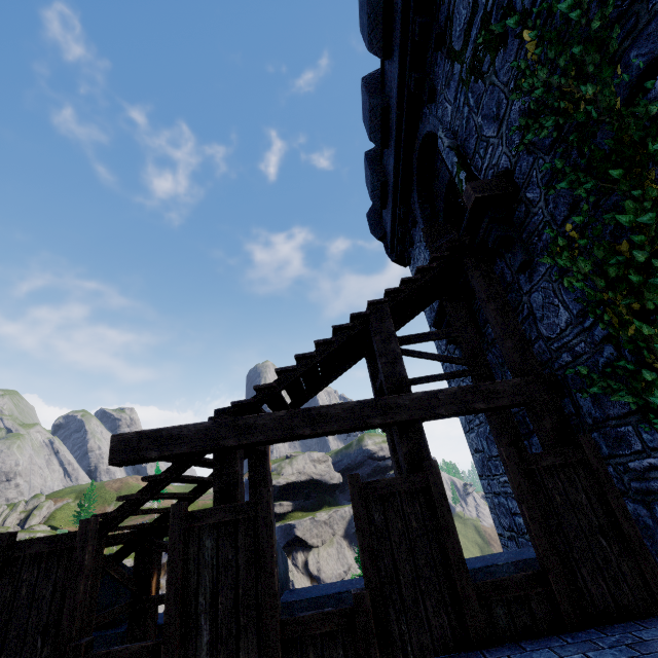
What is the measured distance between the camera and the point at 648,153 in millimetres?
2889

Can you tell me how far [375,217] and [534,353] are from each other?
11155 millimetres

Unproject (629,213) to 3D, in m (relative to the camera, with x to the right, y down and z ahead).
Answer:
(2.88, -1.11, 3.15)

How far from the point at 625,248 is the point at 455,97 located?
192 inches

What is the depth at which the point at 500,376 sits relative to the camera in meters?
6.92

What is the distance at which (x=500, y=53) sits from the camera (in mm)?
4809

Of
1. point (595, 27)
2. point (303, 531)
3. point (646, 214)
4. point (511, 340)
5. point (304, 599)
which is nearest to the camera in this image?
point (646, 214)

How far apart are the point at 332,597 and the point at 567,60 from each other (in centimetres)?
836

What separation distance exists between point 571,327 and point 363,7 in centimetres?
930

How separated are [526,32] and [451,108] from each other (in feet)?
9.07

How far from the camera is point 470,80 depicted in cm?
578

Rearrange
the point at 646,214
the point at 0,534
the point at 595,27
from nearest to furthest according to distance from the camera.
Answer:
1. the point at 646,214
2. the point at 595,27
3. the point at 0,534

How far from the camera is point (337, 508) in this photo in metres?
72.9

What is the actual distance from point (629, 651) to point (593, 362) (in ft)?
9.18

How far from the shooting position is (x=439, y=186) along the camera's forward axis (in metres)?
9.49

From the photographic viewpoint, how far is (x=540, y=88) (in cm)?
393

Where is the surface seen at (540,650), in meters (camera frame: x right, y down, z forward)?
(1.91, 2.90, 2.97)

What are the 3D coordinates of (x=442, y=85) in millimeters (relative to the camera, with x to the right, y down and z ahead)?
(2393, -5121, 6930)

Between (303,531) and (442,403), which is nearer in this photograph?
(442,403)

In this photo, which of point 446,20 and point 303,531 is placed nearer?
point 446,20

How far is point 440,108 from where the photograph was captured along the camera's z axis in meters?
7.25

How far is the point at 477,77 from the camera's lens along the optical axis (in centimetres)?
553

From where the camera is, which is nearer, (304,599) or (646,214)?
(646,214)
